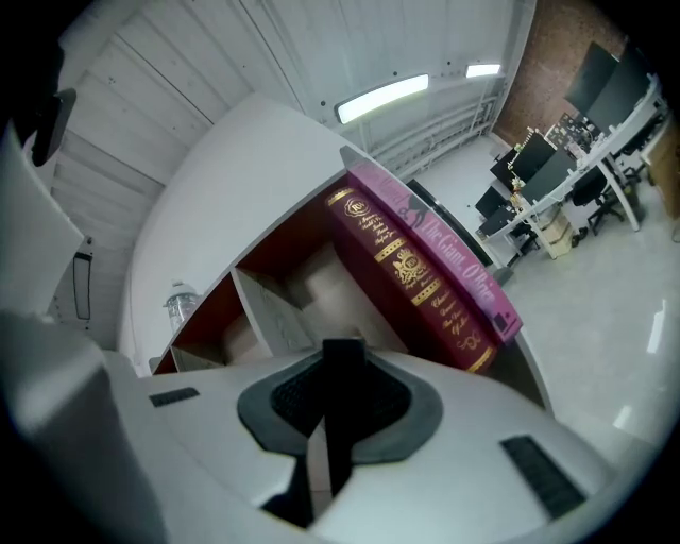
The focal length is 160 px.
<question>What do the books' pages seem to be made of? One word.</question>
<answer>Paper</answer>
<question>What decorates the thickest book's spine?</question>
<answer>It has gold lettering, gold bands and a crest-like emblem.</answer>
<question>how far the maroon book located at 409,277 from the pink book located at 456,255</question>
<answer>48 mm</answer>
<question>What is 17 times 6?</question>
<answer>It's 102</answer>
<question>I want the one farther from the camera, point 235,279 or the pink book located at 456,255.</question>
<answer>Point 235,279</answer>
<question>Point 473,313 and point 304,168: how much farther off is the second one?</question>
<answer>287 mm</answer>
<question>What depth would a depth sensor at the camera report for the maroon book located at 409,277?</question>
<answer>131 mm</answer>
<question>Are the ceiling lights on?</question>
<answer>Yes, the ceiling lights are glowing.</answer>
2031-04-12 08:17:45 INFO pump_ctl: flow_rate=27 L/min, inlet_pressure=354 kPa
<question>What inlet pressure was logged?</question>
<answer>The logged inlet pressure was 354 kPa.</answer>
